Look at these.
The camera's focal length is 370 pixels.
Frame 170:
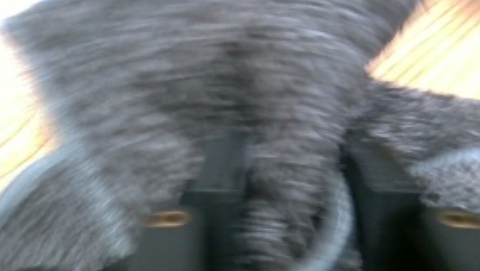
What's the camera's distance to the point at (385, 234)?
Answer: About 73 mm
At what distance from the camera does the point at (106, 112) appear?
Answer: About 102 mm
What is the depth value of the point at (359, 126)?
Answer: About 106 mm
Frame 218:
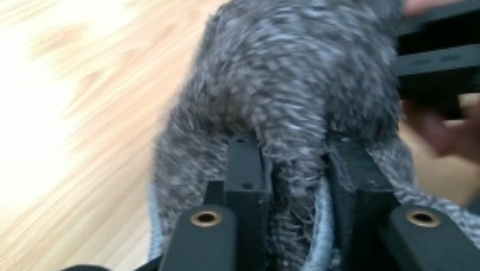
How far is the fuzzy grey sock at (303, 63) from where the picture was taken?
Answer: About 100 mm
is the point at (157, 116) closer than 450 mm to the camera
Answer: Yes
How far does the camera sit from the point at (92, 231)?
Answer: About 197 mm
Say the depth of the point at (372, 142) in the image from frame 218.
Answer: About 109 mm
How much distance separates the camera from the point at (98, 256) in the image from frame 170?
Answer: About 84 mm
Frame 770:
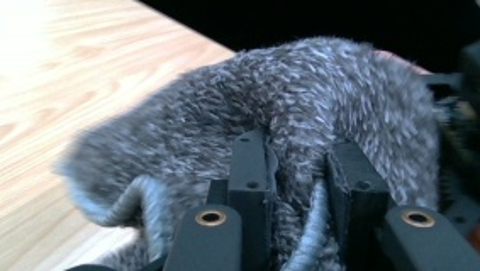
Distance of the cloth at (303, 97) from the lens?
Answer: About 102 mm
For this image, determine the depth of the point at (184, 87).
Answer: About 141 mm
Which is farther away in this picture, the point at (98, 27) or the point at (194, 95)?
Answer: The point at (98, 27)
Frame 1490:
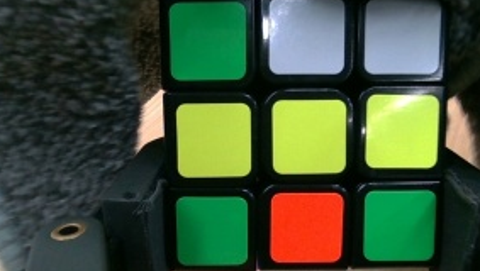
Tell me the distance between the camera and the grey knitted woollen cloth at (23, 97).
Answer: About 91 mm
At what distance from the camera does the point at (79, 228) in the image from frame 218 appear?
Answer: About 198 mm
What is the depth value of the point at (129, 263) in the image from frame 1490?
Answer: About 75 mm
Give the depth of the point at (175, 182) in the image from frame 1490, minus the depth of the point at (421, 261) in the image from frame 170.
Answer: 21 mm
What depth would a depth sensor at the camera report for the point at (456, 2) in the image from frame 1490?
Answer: About 81 mm
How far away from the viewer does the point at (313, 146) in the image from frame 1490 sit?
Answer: About 84 mm
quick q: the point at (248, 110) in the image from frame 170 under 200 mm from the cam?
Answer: Yes
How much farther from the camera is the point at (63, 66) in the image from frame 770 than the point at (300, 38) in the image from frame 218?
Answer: 279 mm
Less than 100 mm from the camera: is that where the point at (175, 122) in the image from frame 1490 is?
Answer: Yes
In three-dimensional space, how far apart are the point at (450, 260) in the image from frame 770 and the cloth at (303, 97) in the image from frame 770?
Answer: About 56 mm
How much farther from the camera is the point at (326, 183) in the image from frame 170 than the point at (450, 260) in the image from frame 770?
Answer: 34 mm
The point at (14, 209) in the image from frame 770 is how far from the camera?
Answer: About 237 mm
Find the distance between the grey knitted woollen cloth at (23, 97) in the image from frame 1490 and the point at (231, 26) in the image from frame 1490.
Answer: About 53 mm
